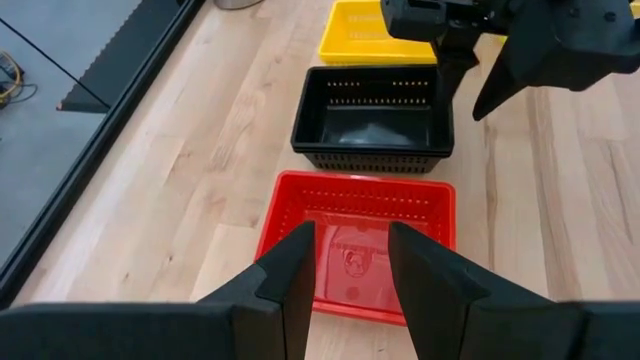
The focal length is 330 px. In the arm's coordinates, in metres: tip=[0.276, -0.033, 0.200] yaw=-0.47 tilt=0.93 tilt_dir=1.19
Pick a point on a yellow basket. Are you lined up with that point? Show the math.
Yellow basket: at (358, 44)
Where the gripper would land if lowered vertically: (364, 333)
Gap right in the image: about 0.020 m
Gap up in the image: about 0.372 m
Image right, in the arm's axes = (cos(yaw), sin(yaw)) = (cos(-0.47), sin(-0.47)) = (0.892, -0.453)
Image up, in the arm's axes = (-sin(yaw), cos(yaw)) = (0.453, 0.892)
Move = gap right * image right + gap up * image up = 0.020 * (0.892, -0.453) + 0.372 * (0.453, 0.892) = (0.186, 0.323) m
New position = tip + move = (0.276, -0.033) + (0.186, 0.323) = (0.462, 0.290) m
Distance to move = sqrt(0.186^2 + 0.323^2) = 0.373 m
Lined up (within 0.02 m)? 0.373 >= 0.02, so no
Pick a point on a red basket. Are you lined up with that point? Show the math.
Red basket: at (352, 204)
Where the gripper would land if lowered vertically: (364, 333)
Gap right in the image: about -0.003 m
Gap up in the image: about 0.108 m
Image right, in the arm's axes = (cos(yaw), sin(yaw)) = (cos(-0.47), sin(-0.47)) = (0.892, -0.453)
Image up, in the arm's axes = (-sin(yaw), cos(yaw)) = (0.453, 0.892)
Move = gap right * image right + gap up * image up = -0.003 * (0.892, -0.453) + 0.108 * (0.453, 0.892) = (0.046, 0.098) m
New position = tip + move = (0.276, -0.033) + (0.046, 0.098) = (0.322, 0.065) m
Distance to move = sqrt(0.046^2 + 0.098^2) = 0.108 m
Lined up (within 0.02 m)? 0.108 >= 0.02, so no
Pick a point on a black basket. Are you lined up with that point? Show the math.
Black basket: at (374, 126)
Where the gripper would land if lowered vertically: (364, 333)
Gap right in the image: about 0.028 m
Gap up in the image: about 0.226 m
Image right, in the arm's axes = (cos(yaw), sin(yaw)) = (cos(-0.47), sin(-0.47)) = (0.892, -0.453)
Image up, in the arm's axes = (-sin(yaw), cos(yaw)) = (0.453, 0.892)
Move = gap right * image right + gap up * image up = 0.028 * (0.892, -0.453) + 0.226 * (0.453, 0.892) = (0.127, 0.189) m
New position = tip + move = (0.276, -0.033) + (0.127, 0.189) = (0.403, 0.156) m
Distance to move = sqrt(0.127^2 + 0.189^2) = 0.228 m
Lined up (within 0.02 m)? 0.228 >= 0.02, so no
